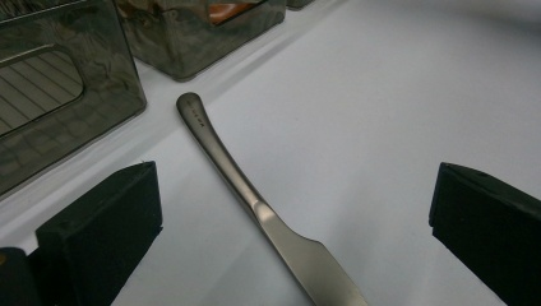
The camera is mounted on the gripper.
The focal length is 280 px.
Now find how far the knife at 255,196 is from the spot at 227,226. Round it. Around 0.02m, point to point.
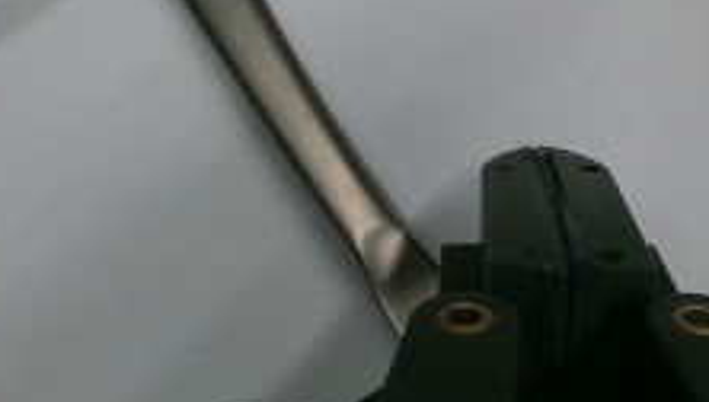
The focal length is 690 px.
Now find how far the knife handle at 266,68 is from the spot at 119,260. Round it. Around 0.04m, point to point.
